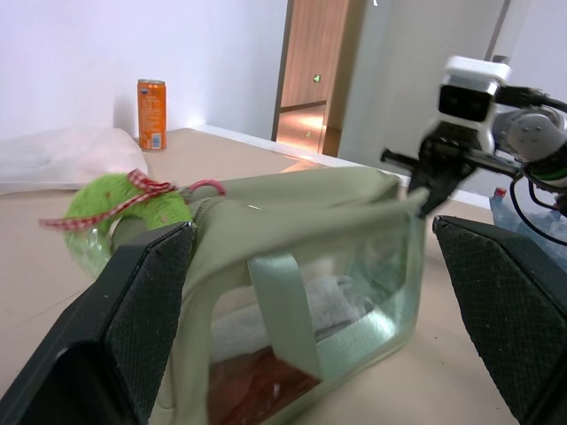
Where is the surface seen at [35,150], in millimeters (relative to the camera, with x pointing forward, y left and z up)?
(510, 370, 94)

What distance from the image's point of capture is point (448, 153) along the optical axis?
330mm

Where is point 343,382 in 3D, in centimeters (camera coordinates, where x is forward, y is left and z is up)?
(27.2, -4.5, -13.2)

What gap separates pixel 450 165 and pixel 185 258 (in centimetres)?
30.9

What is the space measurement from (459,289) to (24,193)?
22.39 inches

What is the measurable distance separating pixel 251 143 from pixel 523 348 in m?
0.870

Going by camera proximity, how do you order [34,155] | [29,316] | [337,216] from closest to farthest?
[337,216] → [29,316] → [34,155]

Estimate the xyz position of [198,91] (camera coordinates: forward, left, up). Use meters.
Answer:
(0.951, 0.236, 0.334)

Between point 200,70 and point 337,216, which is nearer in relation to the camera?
point 337,216

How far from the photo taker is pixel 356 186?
0.819 feet

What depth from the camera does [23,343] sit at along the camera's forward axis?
0.868ft

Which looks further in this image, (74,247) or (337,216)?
(337,216)

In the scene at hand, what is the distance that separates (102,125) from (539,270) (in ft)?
2.657

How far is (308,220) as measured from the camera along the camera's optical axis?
0.643 feet

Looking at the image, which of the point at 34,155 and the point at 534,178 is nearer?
the point at 534,178

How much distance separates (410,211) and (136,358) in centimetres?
24.3

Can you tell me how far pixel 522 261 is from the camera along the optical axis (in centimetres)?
6.8

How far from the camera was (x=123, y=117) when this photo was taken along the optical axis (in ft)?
2.506

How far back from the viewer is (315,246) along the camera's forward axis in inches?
7.71

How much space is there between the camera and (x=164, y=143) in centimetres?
74.1

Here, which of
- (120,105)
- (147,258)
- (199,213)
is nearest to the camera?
(147,258)

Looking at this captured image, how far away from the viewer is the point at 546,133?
1.040 feet

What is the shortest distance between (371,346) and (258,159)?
568mm
